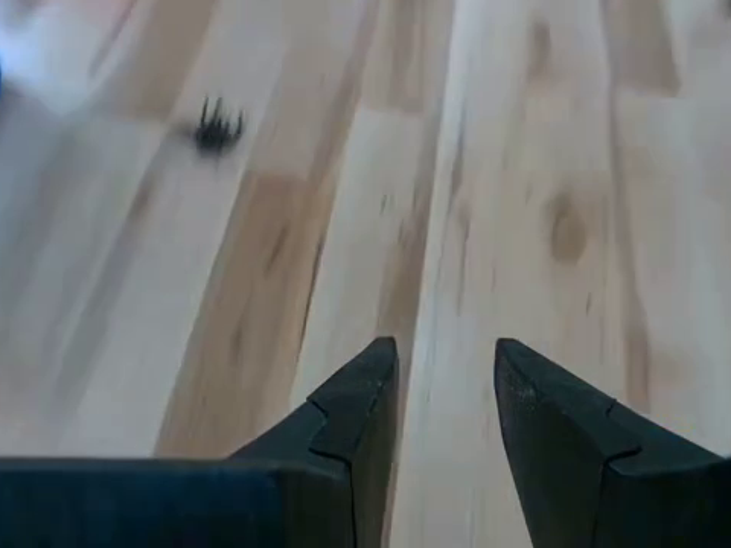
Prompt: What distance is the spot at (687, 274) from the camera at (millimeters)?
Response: 214 millimeters.

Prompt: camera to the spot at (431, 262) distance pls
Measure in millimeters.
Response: 216 millimeters.

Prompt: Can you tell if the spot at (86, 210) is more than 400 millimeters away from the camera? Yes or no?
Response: No.

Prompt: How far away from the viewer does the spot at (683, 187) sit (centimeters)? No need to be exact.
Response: 23 centimeters.

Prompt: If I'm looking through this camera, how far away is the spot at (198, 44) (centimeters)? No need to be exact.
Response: 27 centimeters.

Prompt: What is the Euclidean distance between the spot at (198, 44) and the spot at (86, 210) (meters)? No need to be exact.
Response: 0.11 meters.

